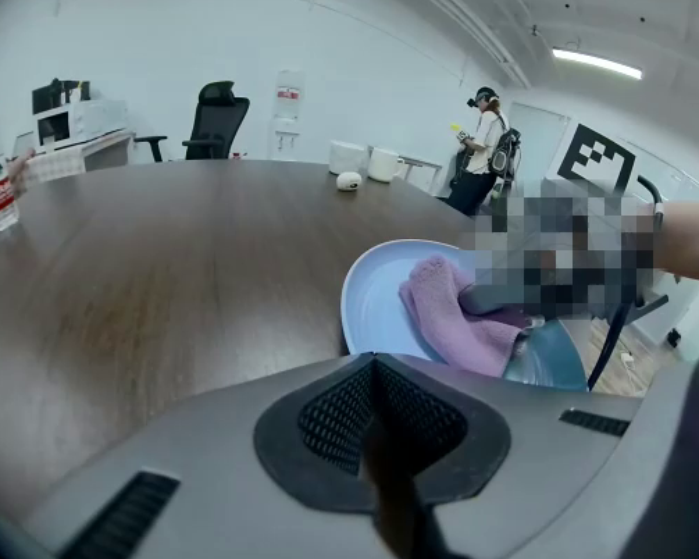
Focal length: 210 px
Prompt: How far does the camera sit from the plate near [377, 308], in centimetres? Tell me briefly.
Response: Roughly 19.2 centimeters.

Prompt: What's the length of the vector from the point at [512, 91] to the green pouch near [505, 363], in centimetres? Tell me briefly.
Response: I can't see the green pouch here.

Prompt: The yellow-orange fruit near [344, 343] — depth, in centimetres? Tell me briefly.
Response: I'd need a view that shows the yellow-orange fruit, and this one doesn't.

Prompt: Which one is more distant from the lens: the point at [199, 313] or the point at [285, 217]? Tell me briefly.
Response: It would be the point at [285, 217].

